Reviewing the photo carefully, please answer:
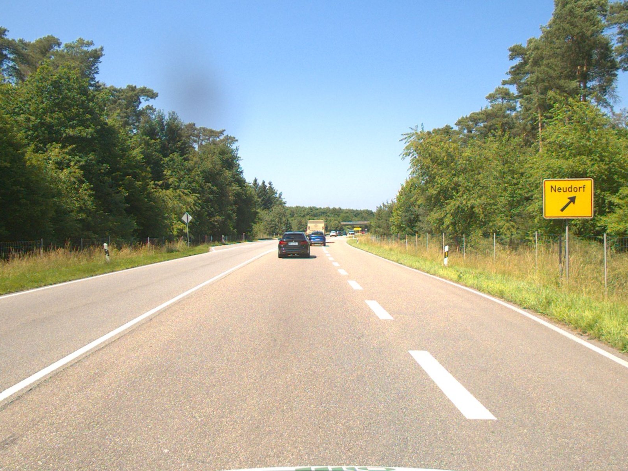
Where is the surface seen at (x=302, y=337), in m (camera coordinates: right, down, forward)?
(-0.16, 1.38, 9.04)

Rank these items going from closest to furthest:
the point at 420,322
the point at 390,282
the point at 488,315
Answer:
1. the point at 420,322
2. the point at 488,315
3. the point at 390,282

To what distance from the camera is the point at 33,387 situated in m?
6.16

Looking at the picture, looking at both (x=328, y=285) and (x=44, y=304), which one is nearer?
(x=44, y=304)

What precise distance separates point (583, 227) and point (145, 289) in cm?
3259

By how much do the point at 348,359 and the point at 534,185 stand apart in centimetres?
4583

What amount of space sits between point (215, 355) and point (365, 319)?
377 centimetres

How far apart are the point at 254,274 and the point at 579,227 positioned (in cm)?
2580

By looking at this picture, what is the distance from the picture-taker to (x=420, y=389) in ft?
20.2

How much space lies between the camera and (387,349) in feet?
26.8

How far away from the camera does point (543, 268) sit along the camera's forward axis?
18020 mm

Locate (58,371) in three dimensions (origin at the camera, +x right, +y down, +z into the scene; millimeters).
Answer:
(-2744, 1399, 6812)

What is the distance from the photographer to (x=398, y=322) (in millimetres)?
10690

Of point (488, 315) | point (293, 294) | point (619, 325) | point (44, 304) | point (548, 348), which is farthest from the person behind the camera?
point (293, 294)

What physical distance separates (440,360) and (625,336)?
284 centimetres

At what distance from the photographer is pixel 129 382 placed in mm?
6349

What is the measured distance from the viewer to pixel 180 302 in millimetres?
13398

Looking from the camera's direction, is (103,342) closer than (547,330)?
Yes

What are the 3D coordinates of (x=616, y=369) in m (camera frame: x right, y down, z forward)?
(3.42, 1.45, 7.20)

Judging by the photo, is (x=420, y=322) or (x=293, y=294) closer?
(x=420, y=322)

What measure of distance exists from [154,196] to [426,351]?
5763cm

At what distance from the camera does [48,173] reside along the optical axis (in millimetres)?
34073

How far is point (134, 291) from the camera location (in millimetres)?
15805
